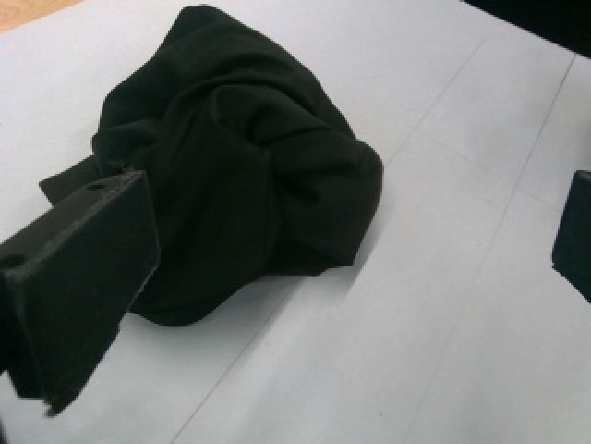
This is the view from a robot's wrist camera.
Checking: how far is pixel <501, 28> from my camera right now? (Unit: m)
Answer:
Its depth is about 0.434 m.
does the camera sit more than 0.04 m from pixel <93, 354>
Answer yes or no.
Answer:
yes
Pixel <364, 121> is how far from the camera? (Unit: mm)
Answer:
Approximately 322 mm.
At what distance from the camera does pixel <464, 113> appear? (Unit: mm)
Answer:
345 mm or so.
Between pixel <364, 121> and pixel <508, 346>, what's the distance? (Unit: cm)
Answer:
Roughly 19.6 cm in a straight line.
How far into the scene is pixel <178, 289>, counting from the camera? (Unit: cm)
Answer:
Its depth is about 19.1 cm.
